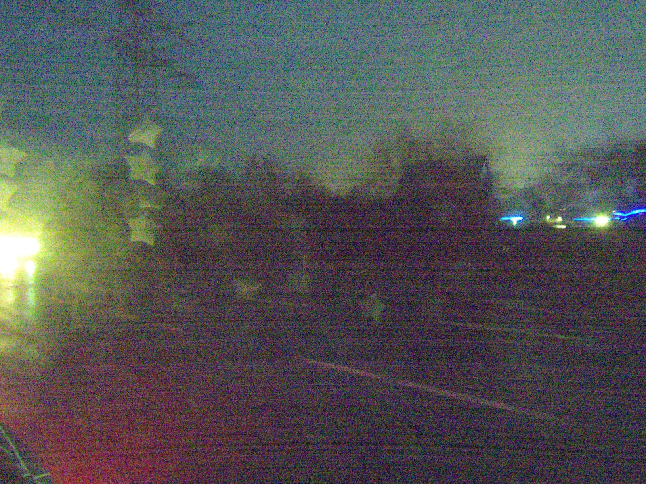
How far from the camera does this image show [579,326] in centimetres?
1987

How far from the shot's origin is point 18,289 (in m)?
16.0

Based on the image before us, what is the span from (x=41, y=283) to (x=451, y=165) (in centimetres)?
2242

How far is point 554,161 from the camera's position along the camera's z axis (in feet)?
72.5

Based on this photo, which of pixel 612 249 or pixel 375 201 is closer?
pixel 612 249

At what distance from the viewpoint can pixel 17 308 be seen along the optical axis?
10.7 m

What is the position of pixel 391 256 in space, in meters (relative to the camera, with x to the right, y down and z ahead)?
(4.41, 0.88, 25.82)

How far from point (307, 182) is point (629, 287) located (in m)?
20.6

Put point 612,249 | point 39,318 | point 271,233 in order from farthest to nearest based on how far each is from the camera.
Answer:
1. point 271,233
2. point 612,249
3. point 39,318

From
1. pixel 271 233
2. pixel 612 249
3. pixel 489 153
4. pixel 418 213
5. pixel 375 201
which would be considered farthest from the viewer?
pixel 271 233

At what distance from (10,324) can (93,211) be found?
61089mm

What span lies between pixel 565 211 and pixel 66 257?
195ft

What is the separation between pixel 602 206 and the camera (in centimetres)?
2042

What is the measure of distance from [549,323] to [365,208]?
42.9 ft

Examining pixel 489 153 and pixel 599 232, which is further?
pixel 489 153

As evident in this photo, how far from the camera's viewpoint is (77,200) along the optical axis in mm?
69148

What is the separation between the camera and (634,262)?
60.0 ft

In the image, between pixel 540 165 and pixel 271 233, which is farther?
pixel 271 233

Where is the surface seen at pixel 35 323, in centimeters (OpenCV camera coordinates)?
(-584, 161, 828)

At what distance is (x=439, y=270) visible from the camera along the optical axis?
22.8 metres

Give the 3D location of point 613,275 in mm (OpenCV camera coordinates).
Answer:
(13179, 1479, 18082)

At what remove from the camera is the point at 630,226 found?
20.3 meters

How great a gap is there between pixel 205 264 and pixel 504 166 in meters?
24.7
